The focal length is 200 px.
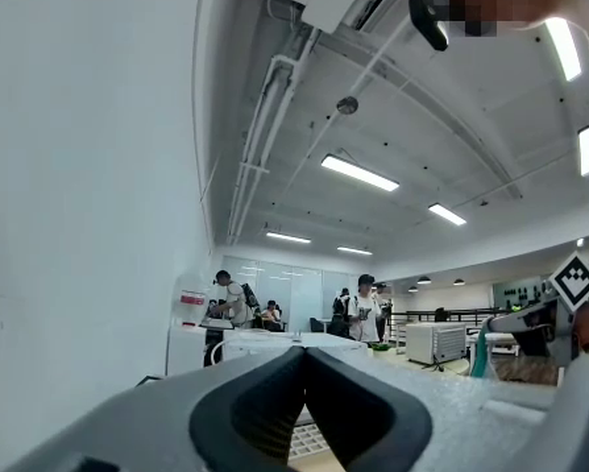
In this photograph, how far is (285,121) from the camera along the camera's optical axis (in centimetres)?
284.8

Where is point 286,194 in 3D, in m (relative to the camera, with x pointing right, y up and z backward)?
(-0.197, 1.023, -4.843)

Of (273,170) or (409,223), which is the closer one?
(273,170)

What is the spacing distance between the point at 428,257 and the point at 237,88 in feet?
18.313

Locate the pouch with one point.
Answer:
[481,348]

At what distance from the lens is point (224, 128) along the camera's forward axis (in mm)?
2419

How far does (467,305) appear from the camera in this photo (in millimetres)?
3982

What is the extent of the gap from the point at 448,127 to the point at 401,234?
3974 mm

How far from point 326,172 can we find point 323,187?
57.7 centimetres

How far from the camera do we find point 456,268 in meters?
4.041

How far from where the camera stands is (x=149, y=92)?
529 millimetres

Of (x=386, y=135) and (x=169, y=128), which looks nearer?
(x=169, y=128)

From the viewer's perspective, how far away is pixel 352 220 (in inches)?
228.27

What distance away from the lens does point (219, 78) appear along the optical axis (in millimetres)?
1354

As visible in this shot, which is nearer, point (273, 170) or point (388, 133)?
point (388, 133)

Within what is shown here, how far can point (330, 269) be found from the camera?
19.571 ft

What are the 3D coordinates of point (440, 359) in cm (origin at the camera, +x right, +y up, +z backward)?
(97.0, -81.2, -98.8)

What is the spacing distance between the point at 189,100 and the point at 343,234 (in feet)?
18.613
